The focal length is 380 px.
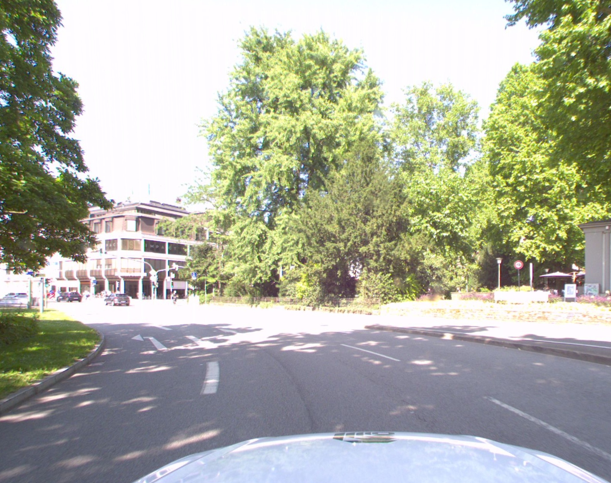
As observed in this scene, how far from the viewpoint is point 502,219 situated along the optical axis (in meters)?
46.0

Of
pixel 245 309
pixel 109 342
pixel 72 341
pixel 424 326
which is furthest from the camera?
pixel 245 309

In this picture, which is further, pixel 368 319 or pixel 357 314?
pixel 357 314

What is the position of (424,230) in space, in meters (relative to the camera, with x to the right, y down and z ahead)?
(8.99, -0.88, 27.30)

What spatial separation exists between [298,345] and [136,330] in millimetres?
9456

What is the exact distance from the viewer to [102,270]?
72191 mm

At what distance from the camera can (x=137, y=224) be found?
2816 inches

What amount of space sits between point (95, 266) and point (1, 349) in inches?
2774

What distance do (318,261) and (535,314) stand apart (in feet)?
46.1

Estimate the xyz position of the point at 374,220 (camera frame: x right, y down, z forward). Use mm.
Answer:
(4316, -1227, 22643)

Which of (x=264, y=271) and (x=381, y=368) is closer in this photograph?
(x=381, y=368)

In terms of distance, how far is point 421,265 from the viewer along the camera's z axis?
25271 mm

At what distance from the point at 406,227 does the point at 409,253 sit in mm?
2081

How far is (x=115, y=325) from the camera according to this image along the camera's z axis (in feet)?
66.9

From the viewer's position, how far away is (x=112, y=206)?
1218 cm

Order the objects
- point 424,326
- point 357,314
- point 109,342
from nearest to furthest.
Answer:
point 109,342
point 424,326
point 357,314

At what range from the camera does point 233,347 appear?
1049 cm

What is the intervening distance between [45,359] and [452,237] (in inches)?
1028

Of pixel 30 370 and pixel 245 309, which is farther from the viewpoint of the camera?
pixel 245 309

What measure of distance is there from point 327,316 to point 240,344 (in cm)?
1127

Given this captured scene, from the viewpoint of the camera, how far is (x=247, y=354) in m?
9.29

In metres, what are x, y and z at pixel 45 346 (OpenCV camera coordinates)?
(-6.56, 2.71, 10.46)

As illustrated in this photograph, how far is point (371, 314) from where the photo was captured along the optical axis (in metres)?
22.0
